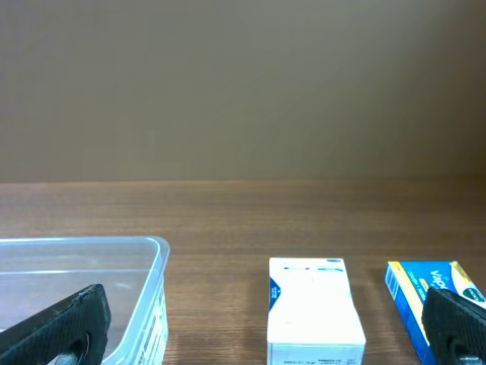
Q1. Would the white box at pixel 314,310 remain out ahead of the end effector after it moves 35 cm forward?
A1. nope

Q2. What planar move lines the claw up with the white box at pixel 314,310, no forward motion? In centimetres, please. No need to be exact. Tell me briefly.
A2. You'd go 3 cm to the right and 15 cm down.

